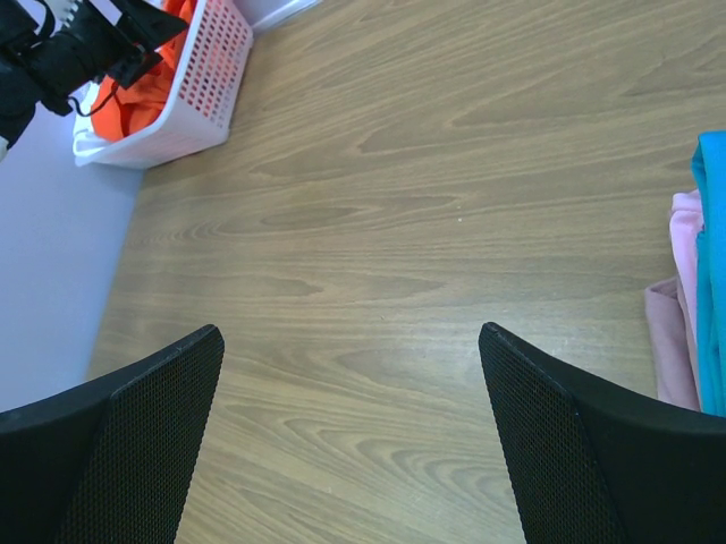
measured depth of the spot at (501, 86) (centimetres): 36.4
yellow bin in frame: no
range offset the spot at (178, 254) behind the spot at (269, 487) (centimetres): 23.8
basket (x, y): (199, 79)
